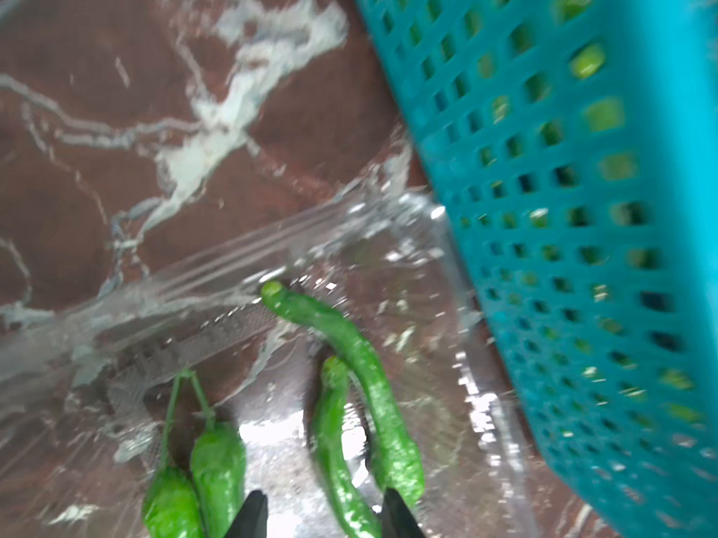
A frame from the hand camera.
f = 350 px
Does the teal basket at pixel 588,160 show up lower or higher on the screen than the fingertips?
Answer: In the camera image, the teal basket at pixel 588,160 appears higher than the fingertips.
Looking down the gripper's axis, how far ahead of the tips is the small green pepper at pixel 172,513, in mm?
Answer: Still 10mm.
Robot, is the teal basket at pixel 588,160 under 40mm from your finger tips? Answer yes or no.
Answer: no
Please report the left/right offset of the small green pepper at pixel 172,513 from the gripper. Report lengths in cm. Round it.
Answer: My estimate is 5cm to the left.
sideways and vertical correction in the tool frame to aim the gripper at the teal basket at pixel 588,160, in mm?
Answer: Move the gripper 61mm to the right and 80mm up.
